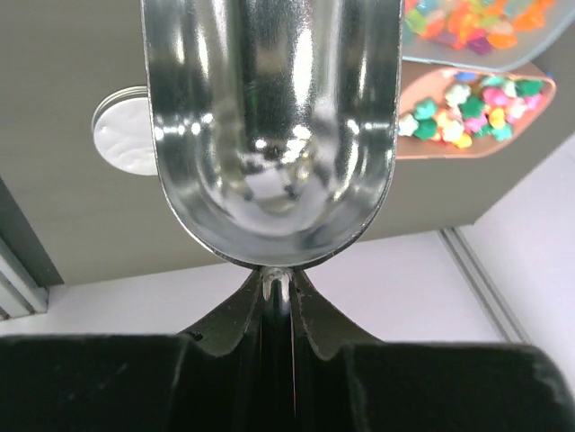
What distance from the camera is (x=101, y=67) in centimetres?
23.9

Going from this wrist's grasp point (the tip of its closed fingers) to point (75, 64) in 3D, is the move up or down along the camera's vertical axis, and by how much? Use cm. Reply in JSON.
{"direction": "up", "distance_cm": 12.3}

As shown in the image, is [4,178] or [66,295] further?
[66,295]

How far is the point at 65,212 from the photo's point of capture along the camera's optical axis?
34.2 centimetres

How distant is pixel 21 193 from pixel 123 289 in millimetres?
248

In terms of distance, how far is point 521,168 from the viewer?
558mm

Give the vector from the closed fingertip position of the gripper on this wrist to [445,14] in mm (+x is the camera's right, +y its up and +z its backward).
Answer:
(123, 174, -114)

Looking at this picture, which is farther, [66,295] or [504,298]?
[504,298]

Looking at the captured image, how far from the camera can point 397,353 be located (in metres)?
0.033

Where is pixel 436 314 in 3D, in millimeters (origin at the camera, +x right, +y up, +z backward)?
(264, -169, -621)

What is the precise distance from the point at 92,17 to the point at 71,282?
35.0 centimetres

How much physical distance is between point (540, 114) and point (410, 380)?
538 mm

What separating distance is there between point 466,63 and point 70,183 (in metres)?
0.354

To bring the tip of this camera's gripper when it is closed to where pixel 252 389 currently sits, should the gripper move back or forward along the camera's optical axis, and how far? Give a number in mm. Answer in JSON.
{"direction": "back", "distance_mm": 97}

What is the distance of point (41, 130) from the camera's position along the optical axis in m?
0.264

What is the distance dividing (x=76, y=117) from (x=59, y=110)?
0.039ft

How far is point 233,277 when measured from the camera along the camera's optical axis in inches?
22.40

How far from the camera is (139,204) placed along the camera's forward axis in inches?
14.38

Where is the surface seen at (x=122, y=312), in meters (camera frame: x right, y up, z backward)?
(-0.237, -0.135, -0.503)

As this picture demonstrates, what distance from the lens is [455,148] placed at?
0.391 m

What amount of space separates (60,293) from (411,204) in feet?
1.765

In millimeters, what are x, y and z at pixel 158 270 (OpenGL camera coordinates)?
(-179, -71, -487)

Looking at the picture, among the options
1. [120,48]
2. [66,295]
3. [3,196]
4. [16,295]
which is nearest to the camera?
[120,48]

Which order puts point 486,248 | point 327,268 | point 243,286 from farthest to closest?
point 486,248 > point 327,268 > point 243,286

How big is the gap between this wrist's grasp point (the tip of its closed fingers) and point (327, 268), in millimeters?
483

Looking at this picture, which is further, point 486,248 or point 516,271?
point 486,248

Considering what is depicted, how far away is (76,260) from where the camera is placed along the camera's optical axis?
414 millimetres
